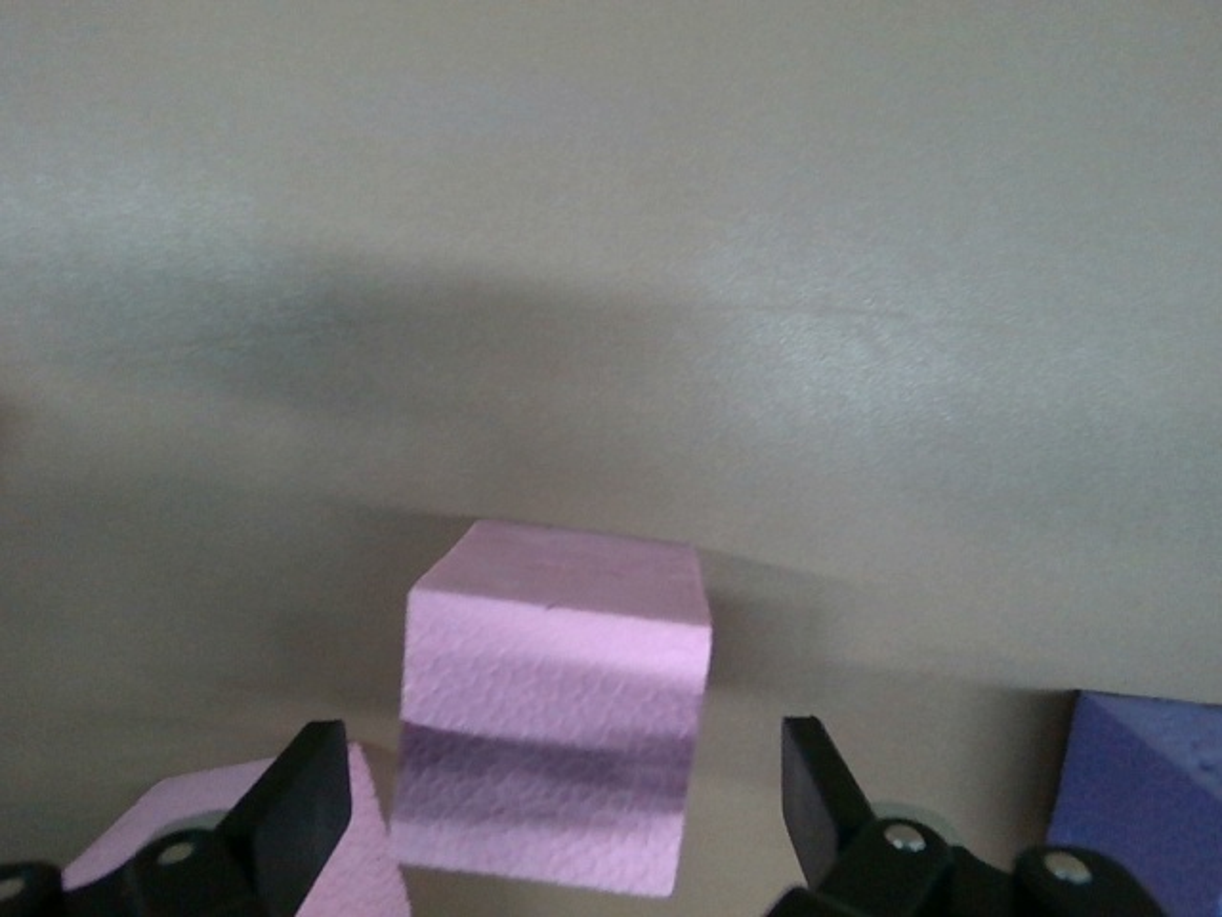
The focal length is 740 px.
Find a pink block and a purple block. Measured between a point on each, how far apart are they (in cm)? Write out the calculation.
Pink block: at (358, 883), depth ≈ 19.6 cm
Purple block: at (558, 654), depth ≈ 14.3 cm
Offset in the image plane ≈ 9.6 cm
Depth offset = 19.6 - 14.3 = 5.3 cm
Straight-line distance = √(offset in the image plane² + depth offset²) = √(9.6² + 5.3²) = 11.0 cm
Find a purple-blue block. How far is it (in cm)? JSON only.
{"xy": [1138, 801], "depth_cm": 17.8}
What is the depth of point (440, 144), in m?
0.190
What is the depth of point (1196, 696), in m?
0.206
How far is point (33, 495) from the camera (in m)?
0.206
